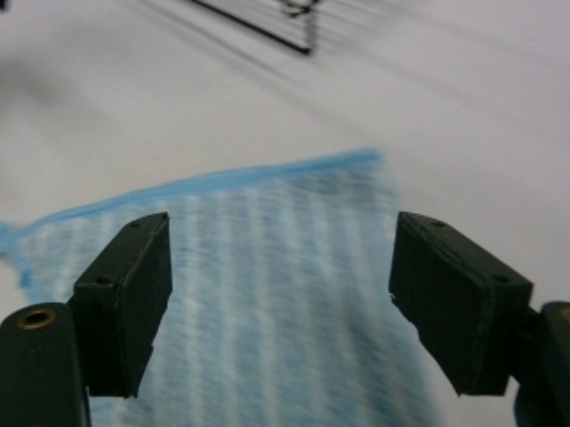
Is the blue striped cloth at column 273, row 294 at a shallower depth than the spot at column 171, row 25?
Yes
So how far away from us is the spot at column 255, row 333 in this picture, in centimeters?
About 15.7 centimeters
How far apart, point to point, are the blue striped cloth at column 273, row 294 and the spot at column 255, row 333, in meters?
About 0.018 meters
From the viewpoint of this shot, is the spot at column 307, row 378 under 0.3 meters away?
Yes
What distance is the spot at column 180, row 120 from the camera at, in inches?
About 9.3 inches
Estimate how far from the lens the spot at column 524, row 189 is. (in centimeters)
About 19.3 centimeters
